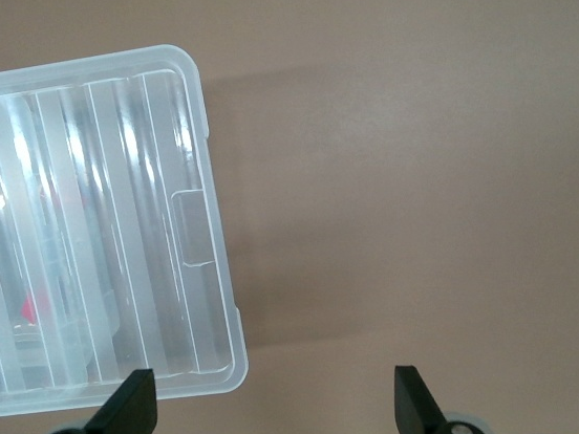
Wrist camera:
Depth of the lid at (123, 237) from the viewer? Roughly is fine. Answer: Around 23 inches
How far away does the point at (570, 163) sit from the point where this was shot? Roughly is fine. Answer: Around 23 inches
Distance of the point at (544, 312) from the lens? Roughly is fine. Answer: Around 24 inches
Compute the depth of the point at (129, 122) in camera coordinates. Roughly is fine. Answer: Around 22 inches
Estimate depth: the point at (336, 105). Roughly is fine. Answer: Around 24 inches
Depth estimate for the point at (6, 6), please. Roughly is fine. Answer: Around 24 inches
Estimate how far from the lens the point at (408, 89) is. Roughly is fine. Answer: Around 23 inches
